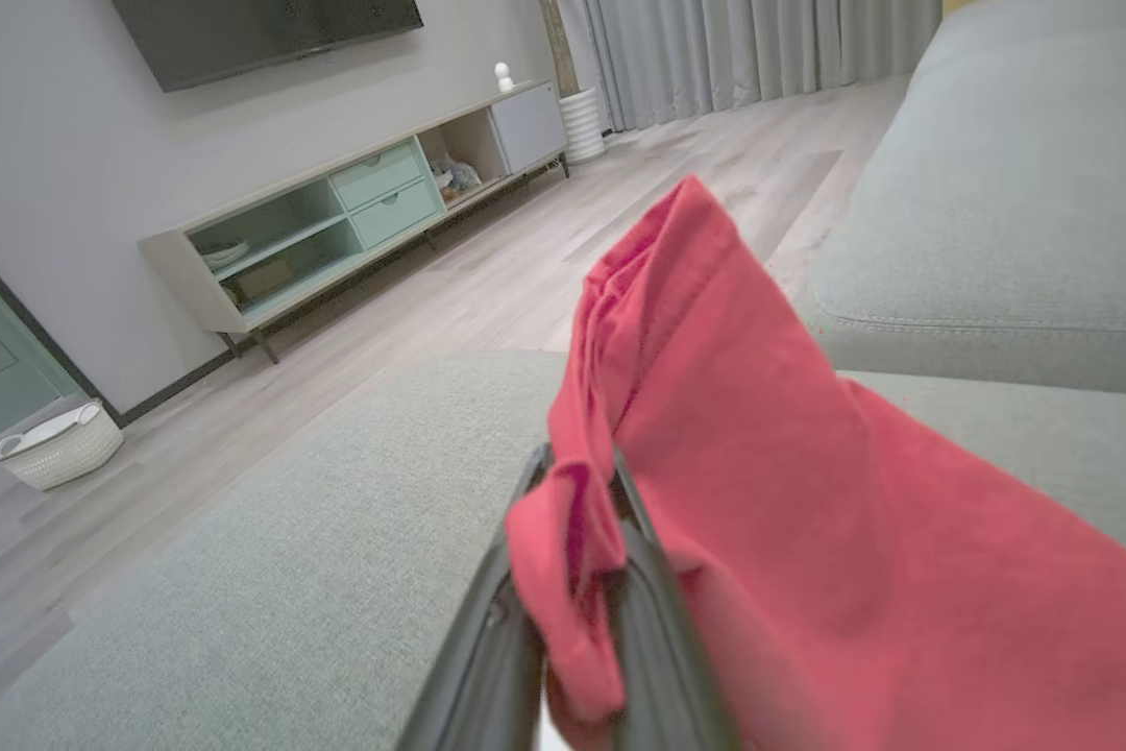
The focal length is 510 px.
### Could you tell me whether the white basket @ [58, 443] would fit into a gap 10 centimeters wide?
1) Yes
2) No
2)

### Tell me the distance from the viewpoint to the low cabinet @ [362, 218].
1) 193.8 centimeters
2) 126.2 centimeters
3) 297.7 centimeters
1)

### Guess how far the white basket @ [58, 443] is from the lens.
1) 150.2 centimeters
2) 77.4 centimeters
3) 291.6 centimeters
1)

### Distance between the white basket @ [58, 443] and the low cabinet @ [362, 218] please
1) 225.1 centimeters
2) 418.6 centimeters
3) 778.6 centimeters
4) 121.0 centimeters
4)

